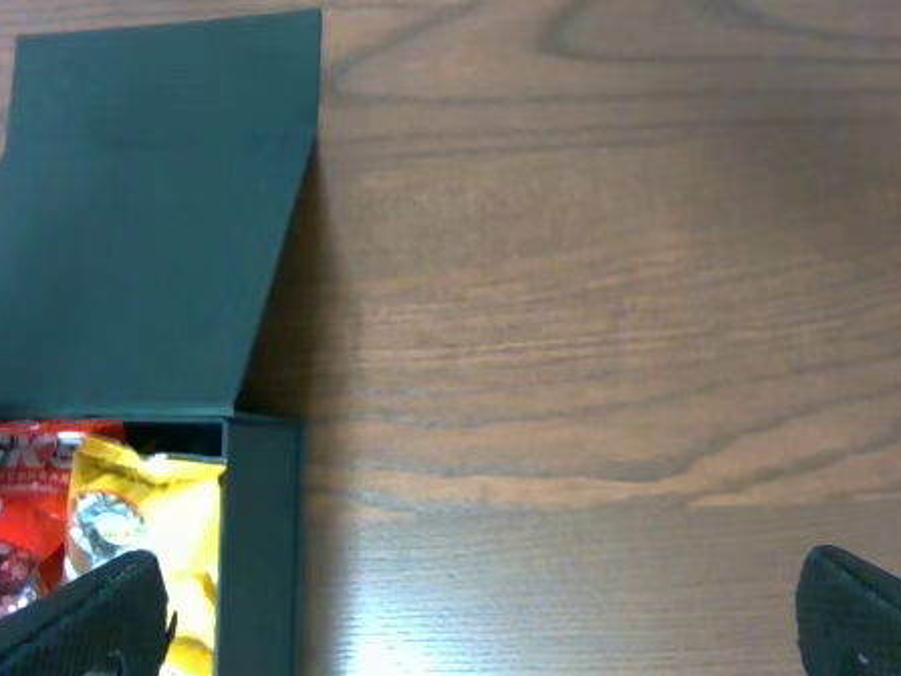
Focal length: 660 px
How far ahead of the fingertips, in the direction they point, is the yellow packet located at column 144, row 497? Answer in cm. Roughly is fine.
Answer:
16
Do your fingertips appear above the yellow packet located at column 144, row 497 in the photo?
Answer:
no
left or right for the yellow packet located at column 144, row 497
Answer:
left
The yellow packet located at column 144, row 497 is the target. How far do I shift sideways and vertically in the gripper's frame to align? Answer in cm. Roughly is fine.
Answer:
14 left, then 10 down
